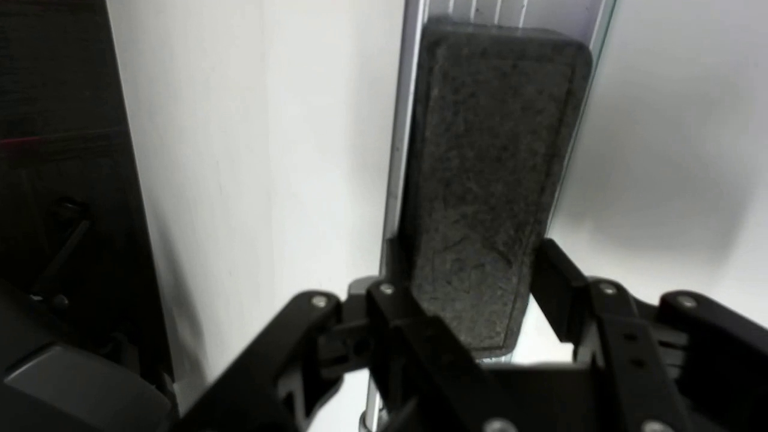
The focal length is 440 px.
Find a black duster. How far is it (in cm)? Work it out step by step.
Pixel: (489, 174)
Edges: (407, 181), (552, 200)
Size in pixels = √((552 − 407)² + (200 − 181)²) = 146 px
True size ≈ 5.0 cm
Depth = focal length × true size / size in pixels = 440 × 5.0 / 146 = 15.1 cm
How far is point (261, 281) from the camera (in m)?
0.516
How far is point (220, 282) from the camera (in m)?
0.674
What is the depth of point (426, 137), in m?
0.137
